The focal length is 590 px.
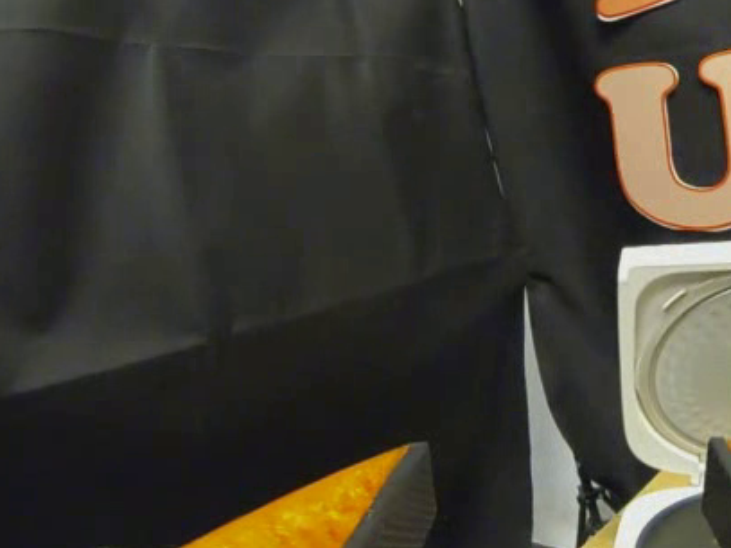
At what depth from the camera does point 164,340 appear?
59.8 centimetres

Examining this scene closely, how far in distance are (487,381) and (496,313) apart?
0.478ft

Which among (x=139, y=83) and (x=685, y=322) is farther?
(x=139, y=83)

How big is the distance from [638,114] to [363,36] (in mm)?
475

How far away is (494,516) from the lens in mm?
1104

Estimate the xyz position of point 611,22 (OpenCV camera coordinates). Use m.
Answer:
(0.388, -0.480, 0.807)

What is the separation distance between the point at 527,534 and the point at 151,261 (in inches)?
43.83

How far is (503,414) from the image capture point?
1.076 metres

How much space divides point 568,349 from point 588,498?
0.426 meters

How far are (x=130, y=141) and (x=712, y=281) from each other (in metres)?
0.589

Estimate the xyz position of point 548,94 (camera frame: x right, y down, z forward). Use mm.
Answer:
(326, -378, 971)

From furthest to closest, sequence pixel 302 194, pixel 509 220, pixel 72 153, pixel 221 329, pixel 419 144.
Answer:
pixel 509 220 → pixel 419 144 → pixel 302 194 → pixel 221 329 → pixel 72 153

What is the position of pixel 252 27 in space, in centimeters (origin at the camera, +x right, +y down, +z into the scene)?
(-17.5, -36.1, 70.7)

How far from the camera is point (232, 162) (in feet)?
2.227

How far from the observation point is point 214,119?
26.12 inches

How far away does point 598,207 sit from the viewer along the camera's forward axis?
3.146 ft

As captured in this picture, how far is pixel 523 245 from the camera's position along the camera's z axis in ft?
3.525

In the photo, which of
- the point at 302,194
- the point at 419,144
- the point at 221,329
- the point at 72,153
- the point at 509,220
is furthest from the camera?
the point at 509,220

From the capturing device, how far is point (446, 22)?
1009 millimetres

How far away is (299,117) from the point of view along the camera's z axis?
755 millimetres

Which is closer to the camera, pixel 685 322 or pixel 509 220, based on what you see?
pixel 685 322

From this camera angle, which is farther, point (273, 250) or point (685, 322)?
point (273, 250)

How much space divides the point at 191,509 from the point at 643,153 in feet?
2.906
